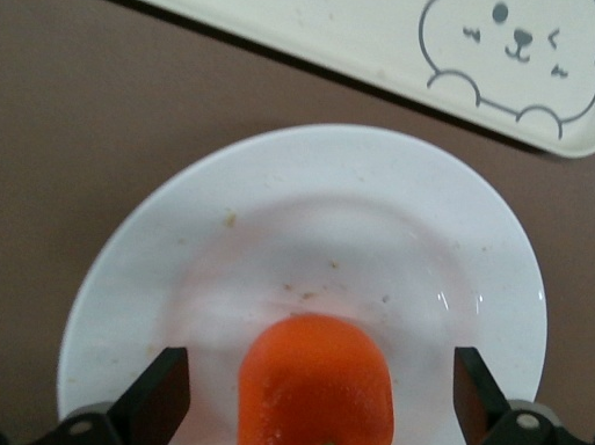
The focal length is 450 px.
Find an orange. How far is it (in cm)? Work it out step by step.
Pixel: (314, 378)
Opposite edges: (239, 387), (390, 387)
Apparent size = 390 − 239 = 151 px
Actual size ≈ 6.4 cm
Distance from the camera = focal length × actual size ÷ apparent size = 450 × 6.4 ÷ 151 = 19.1 cm
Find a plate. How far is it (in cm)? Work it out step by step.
Pixel: (361, 225)
Opposite edges: (79, 292), (543, 292)
Apparent size = 543 − 79 = 464 px
Actual size ≈ 21.6 cm
Distance from the camera = focal length × actual size ÷ apparent size = 450 × 21.6 ÷ 464 = 20.9 cm
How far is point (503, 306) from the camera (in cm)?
23.5
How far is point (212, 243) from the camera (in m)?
0.198
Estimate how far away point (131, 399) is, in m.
0.117
